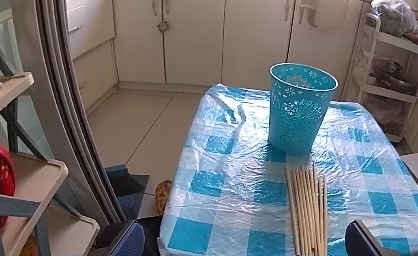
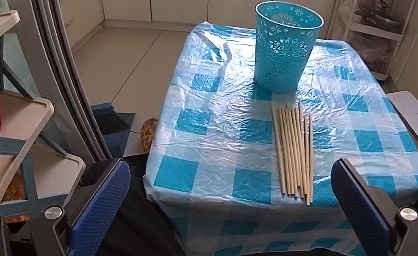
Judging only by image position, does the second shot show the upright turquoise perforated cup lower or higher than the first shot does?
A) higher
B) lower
A

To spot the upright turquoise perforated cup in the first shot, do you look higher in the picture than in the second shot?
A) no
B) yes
A

